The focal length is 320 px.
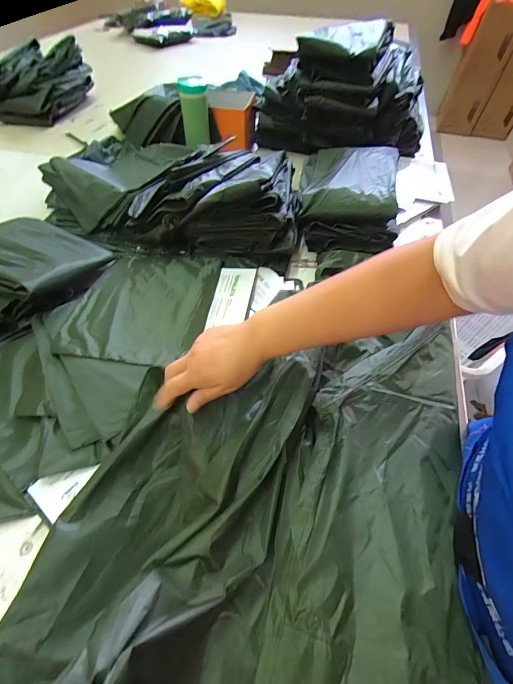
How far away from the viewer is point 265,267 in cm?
61.5

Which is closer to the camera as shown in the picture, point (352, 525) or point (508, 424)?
point (508, 424)

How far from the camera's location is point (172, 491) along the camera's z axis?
1.293 feet

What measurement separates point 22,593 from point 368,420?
43.0 centimetres

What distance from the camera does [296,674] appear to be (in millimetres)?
284

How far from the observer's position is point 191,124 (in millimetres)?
865

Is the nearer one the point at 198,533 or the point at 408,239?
the point at 198,533

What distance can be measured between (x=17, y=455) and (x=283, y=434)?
0.354 meters

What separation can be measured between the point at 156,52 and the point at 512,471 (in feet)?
7.814

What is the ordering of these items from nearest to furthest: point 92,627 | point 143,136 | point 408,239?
point 92,627, point 408,239, point 143,136

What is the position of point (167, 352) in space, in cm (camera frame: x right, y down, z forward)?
(-13.8, 1.6, 48.3)

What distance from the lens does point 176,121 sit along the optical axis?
870mm

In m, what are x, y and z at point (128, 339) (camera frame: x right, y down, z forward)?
(-0.203, -0.004, 0.491)

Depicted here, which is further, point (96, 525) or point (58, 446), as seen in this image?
point (58, 446)

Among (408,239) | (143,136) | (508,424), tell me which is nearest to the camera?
(508,424)

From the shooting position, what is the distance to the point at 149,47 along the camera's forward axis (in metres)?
1.706

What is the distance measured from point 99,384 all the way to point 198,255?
0.318m

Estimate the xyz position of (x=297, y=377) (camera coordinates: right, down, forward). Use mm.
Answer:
(52, 46, 415)

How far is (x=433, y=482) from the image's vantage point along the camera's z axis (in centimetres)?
39.9

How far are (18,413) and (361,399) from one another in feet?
1.600

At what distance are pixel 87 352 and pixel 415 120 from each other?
44.74 inches

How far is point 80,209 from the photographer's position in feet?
2.256

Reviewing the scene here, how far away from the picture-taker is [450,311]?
12.96 inches
